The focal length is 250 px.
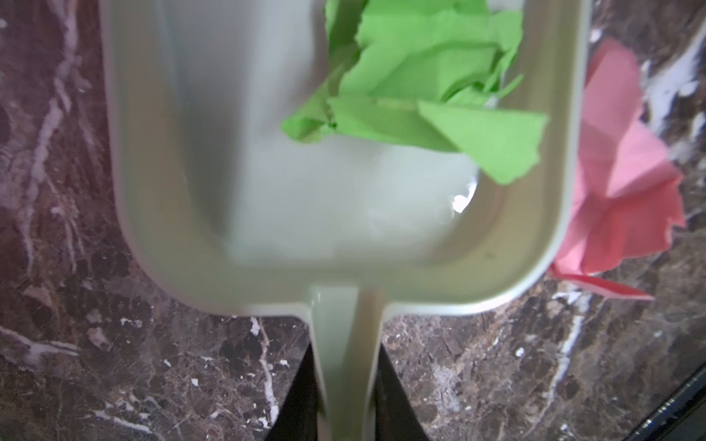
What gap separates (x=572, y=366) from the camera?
0.141m

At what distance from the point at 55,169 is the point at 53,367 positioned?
0.418ft

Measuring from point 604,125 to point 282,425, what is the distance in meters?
0.142

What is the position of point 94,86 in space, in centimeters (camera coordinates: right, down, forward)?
(-10.1, -4.7, 9.9)

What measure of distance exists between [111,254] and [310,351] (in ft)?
0.382

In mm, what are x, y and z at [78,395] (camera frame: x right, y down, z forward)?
(-176, 112, 162)

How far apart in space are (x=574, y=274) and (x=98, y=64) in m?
0.218

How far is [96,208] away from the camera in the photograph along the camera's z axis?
117 millimetres

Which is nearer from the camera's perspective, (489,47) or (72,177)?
(489,47)

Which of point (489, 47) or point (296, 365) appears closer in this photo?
point (489, 47)

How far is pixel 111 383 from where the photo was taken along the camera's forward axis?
15.7 cm

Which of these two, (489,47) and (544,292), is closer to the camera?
(489,47)

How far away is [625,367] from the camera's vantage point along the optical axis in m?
0.140

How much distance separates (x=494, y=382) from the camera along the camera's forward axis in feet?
0.482

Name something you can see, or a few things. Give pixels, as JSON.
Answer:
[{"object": "pale green plastic dustpan", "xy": [305, 197]}]

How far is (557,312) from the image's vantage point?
129mm

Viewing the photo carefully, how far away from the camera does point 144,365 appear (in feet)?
0.496

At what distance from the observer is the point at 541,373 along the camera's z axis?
143mm
